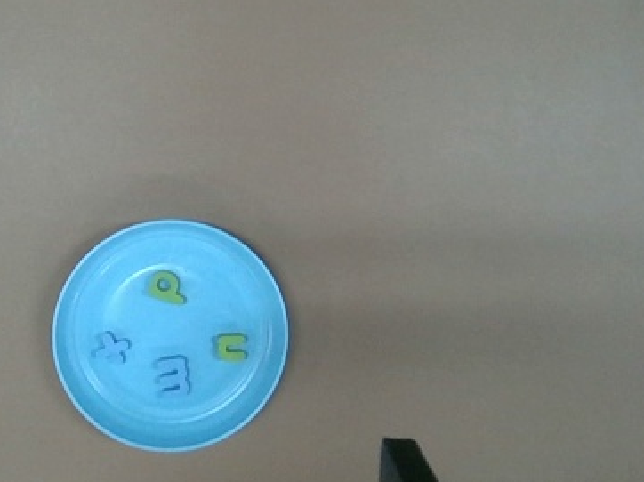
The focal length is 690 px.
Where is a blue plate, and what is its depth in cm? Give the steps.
Pixel: (169, 321)
Edges: (54, 336), (287, 336)
Size in pixels = 287 - 54 = 233 px
Actual size ~ 19.8 cm
Depth = focal length * actual size / size in pixels = 690 * 19.8 / 233 = 58.6 cm
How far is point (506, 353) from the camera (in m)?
0.64
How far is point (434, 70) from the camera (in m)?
0.61
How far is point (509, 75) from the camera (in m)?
0.62
